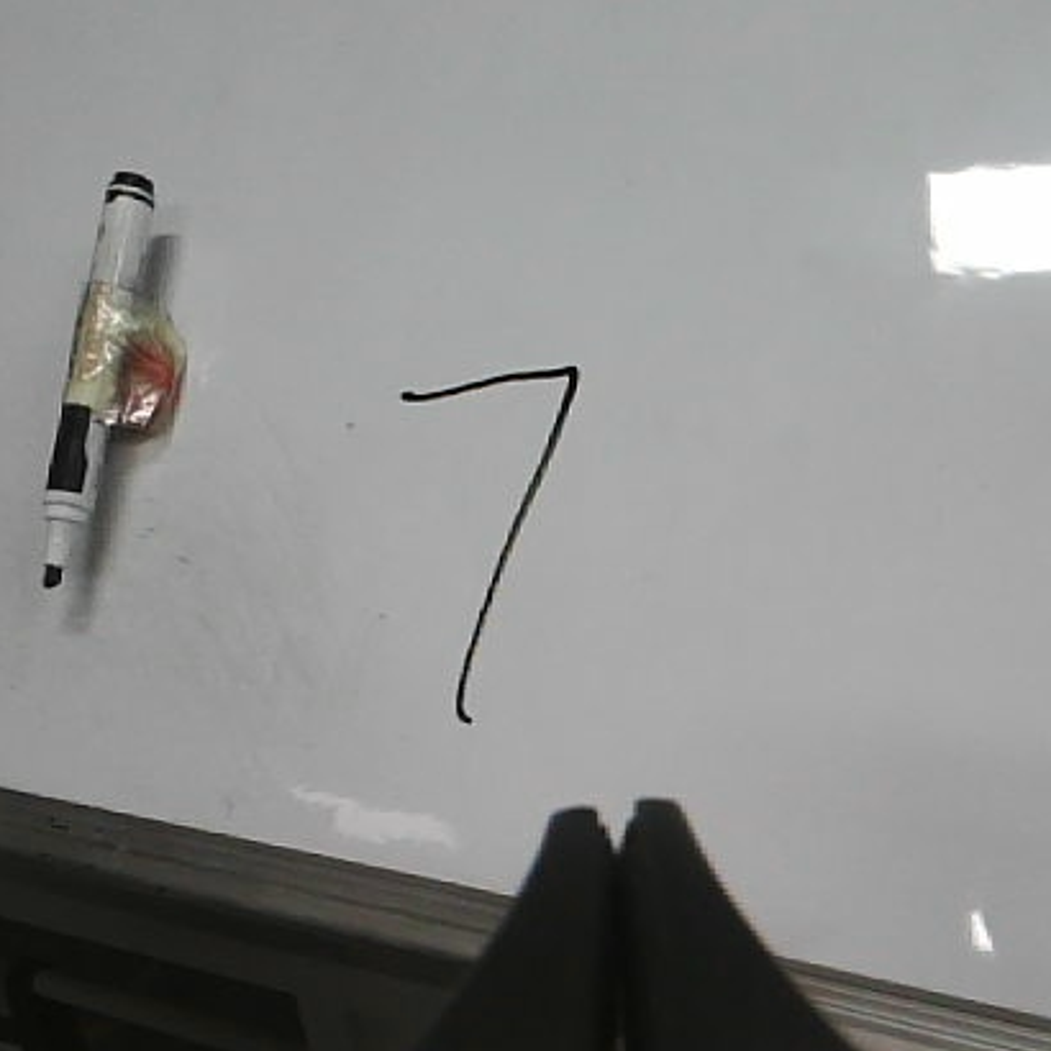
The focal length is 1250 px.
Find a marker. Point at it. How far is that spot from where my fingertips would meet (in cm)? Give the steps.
Where the fingertips would meet: pixel (622, 901), depth ≈ 11.7 cm
Marker: pixel (129, 201), depth ≈ 41.8 cm
Forward = object depth − fingertip depth = 41.8 − 11.7 = 30.1 cm
Right of the fingertips ≈ -16.1 cm
Down from the fingertips ≈ -15.0 cm
Total distance = √(forward² + right² + down²) = √(30.1² + (-16.1)² + (-15.0)²) = 37.3 cm
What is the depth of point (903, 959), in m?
0.29
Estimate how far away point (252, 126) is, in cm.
44.7
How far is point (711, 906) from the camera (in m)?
0.09
